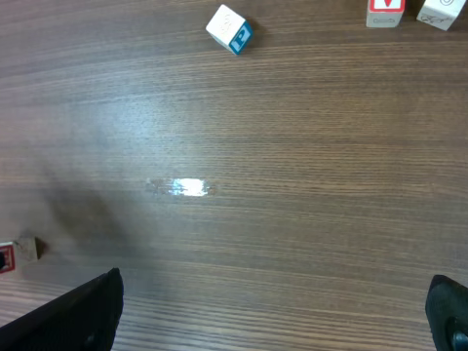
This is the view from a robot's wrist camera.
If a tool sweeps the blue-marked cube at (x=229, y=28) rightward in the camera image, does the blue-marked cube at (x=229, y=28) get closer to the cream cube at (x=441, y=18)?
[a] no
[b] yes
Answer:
[b] yes
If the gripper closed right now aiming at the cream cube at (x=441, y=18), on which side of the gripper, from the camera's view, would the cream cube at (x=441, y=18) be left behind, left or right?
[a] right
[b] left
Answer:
[a] right
